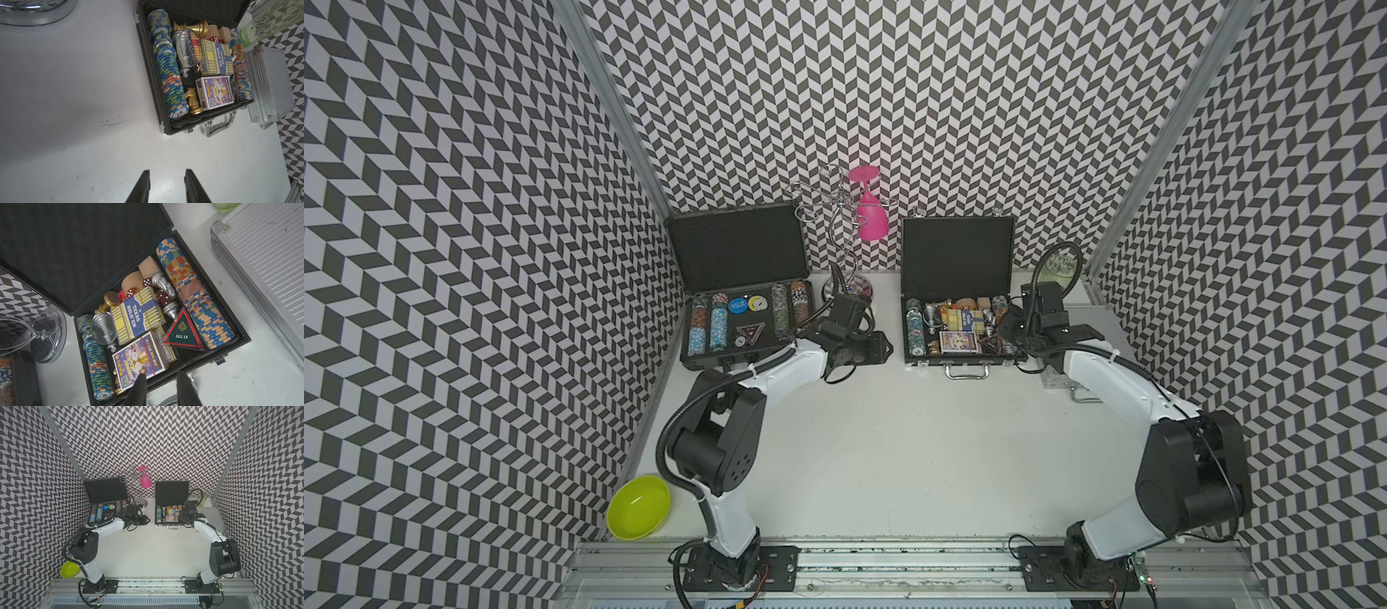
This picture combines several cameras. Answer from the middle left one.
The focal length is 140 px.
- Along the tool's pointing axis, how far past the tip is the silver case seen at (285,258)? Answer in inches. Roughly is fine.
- 3 in
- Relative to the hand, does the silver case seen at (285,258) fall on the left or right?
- right
